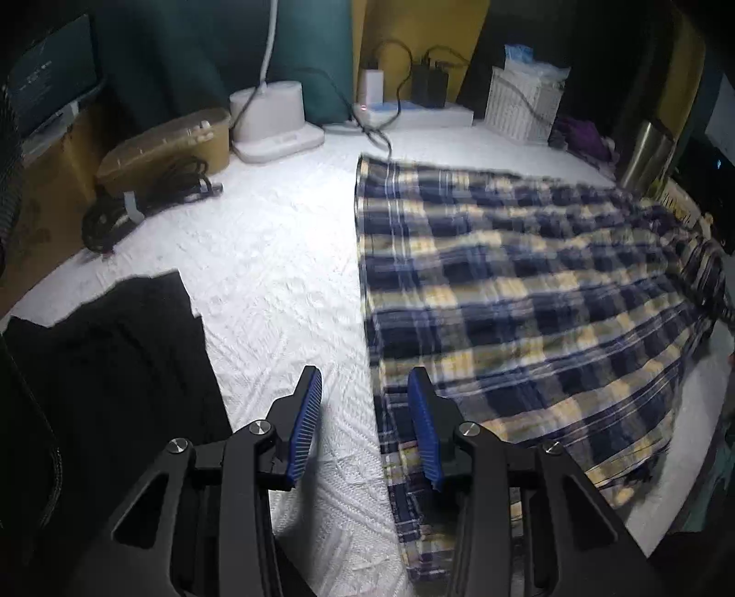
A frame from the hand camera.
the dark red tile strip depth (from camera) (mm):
Can't see any dark red tile strip
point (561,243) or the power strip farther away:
power strip
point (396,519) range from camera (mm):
97
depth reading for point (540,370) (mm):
136
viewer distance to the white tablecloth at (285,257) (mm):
181
